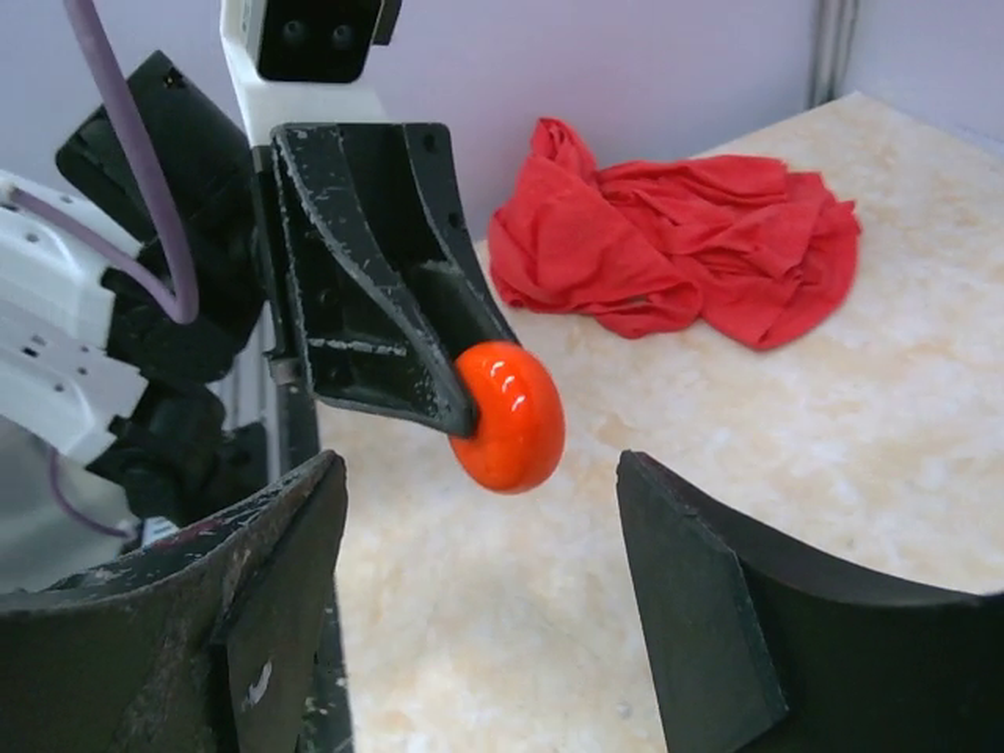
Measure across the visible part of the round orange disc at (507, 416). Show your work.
True span ≈ 4.6 cm
Edges: (507, 342), (507, 493)
Apparent span = 493 - 342 = 151 px
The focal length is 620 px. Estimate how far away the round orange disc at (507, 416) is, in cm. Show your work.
Depth = focal length · true span / apparent span = 620 · 4.6 / 151 = 18.9 cm
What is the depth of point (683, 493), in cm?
11.3
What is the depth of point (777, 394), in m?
0.473
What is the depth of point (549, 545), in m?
0.438
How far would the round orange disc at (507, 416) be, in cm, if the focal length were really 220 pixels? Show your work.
Depth = focal length · true span / apparent span = 220 · 4.6 / 151 = 6.7 cm
